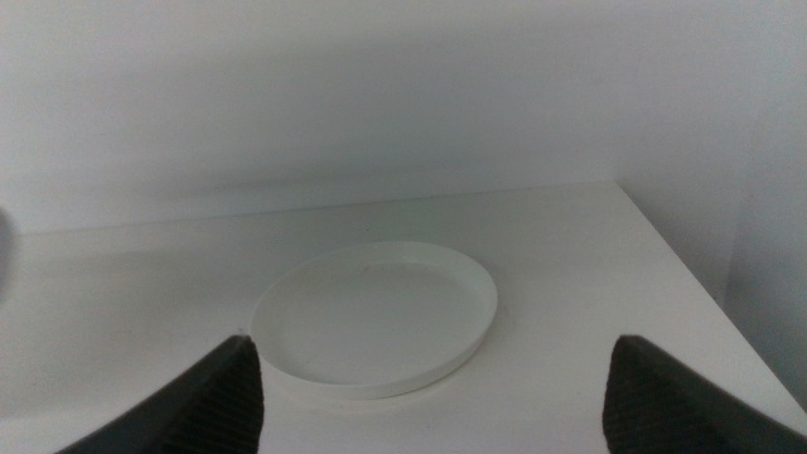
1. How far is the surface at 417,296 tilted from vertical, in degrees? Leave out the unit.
89
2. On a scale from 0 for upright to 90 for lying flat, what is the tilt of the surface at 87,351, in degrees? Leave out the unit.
90
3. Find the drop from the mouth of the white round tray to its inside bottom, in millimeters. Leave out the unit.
16
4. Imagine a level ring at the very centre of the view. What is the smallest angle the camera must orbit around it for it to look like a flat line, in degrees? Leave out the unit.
26
